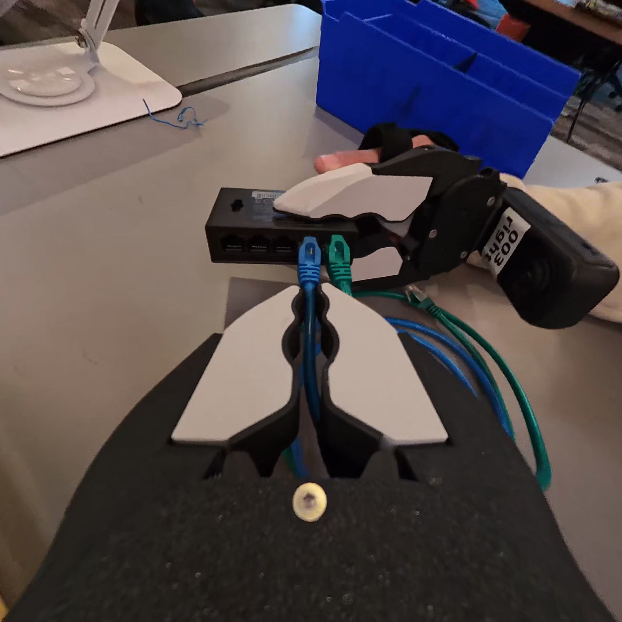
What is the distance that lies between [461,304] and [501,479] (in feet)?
0.764

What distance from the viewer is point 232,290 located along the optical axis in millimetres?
223

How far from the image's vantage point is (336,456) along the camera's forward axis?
177 mm

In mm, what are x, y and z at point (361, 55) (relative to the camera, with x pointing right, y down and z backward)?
(57, -292, -313)

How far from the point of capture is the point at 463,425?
0.214 ft

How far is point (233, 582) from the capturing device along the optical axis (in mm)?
41

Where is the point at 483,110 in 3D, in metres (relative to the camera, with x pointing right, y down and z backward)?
(0.175, -0.204, -0.278)

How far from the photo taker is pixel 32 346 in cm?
17.7

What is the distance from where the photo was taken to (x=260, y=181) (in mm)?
292

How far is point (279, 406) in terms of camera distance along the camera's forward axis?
7.0 centimetres

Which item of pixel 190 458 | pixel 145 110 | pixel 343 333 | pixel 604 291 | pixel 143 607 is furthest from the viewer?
pixel 145 110

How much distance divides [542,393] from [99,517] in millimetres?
292

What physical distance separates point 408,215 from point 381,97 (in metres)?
0.255

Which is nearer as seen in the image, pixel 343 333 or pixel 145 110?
pixel 343 333

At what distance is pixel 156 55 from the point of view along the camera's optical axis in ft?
1.228

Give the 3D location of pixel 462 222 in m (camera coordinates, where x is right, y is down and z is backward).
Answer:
(0.102, -0.060, -0.186)

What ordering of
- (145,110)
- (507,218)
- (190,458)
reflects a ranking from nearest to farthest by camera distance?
(190,458)
(507,218)
(145,110)

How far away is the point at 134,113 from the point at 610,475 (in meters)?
0.539

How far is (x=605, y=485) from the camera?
0.656ft

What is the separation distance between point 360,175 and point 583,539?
269mm

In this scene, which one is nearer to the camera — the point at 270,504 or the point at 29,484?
the point at 270,504

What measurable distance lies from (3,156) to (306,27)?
570 millimetres

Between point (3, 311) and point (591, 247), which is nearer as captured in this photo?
point (591, 247)
